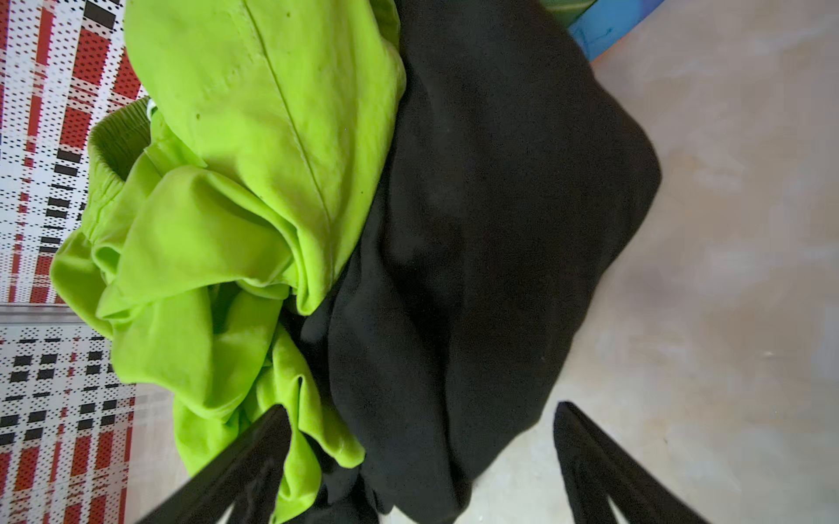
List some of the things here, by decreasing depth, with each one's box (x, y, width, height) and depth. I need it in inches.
- lime green garment: [51, 0, 354, 522]; 4.5 in
- black cloth garment: [294, 0, 366, 524]; 4.1 in

